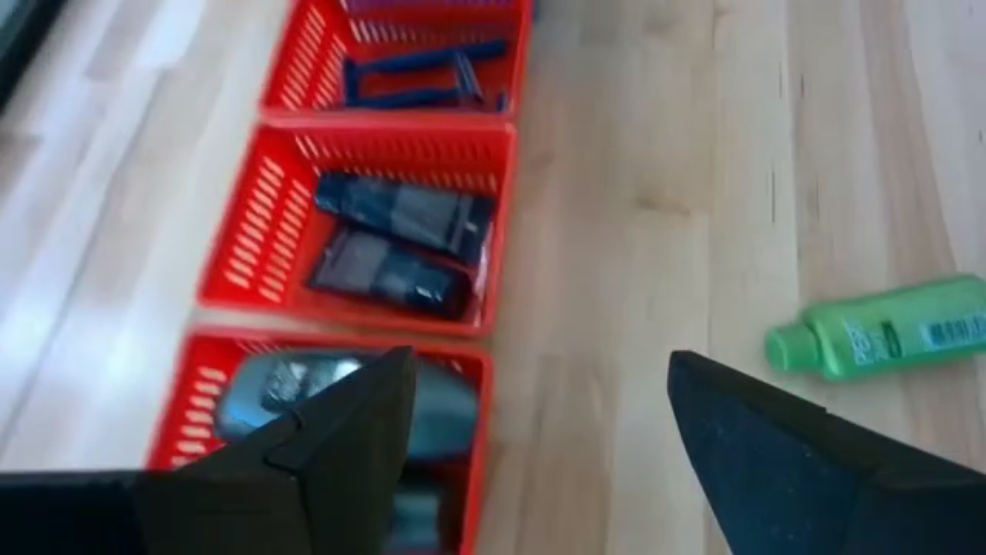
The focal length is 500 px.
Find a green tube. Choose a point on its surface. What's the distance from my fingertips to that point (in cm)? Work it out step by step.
Where the fingertips would meet: at (544, 369), depth ~ 11.0 cm
Green tube: at (874, 333), depth ~ 23.1 cm
Forward = object depth - fingertip depth = 23.1 - 11.0 = 12.1 cm
Right of the fingertips ~ 16.6 cm
Down from the fingertips ~ 0.5 cm
Total distance = sqrt(forward**2 + right**2 + down**2) = sqrt(12.1**2 + 16.6**2 + 0.5**2) = 20.5 cm
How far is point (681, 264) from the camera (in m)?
0.282
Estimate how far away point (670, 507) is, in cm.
24.2
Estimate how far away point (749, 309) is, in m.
0.267
